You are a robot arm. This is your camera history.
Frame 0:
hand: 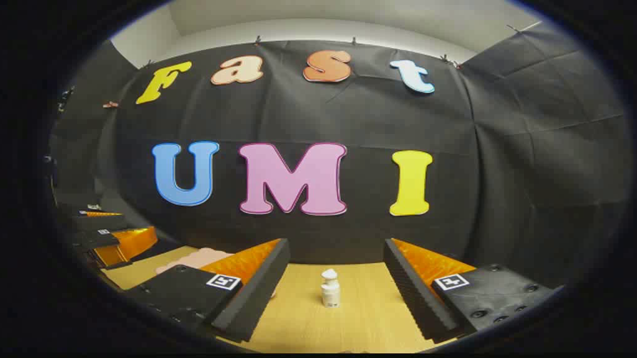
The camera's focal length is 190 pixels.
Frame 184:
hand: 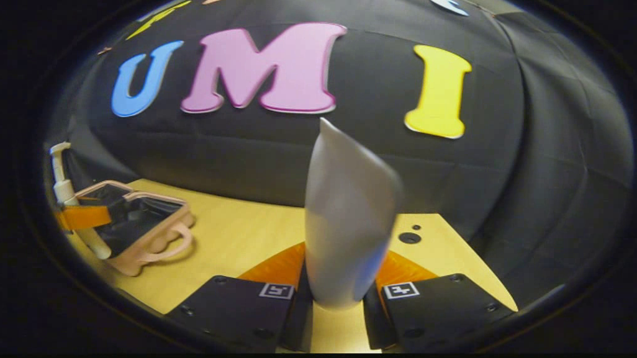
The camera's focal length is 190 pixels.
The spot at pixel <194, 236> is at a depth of three hundred twenty-one millimetres.
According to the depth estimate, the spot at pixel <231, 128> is three hundred seventy-nine millimetres from the camera.
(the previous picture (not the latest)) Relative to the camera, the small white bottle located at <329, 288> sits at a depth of three hundred eighty-three millimetres.
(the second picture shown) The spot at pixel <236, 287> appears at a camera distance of sixty-six millimetres.
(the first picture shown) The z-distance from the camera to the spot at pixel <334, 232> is six hundred thirty-two millimetres.
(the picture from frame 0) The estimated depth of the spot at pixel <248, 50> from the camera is six hundred nineteen millimetres.
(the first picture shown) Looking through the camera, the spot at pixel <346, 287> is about five hundred forty-five millimetres away.
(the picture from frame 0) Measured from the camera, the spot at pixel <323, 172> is six hundred fifteen millimetres away.
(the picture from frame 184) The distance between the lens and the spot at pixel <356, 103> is three hundred forty millimetres.
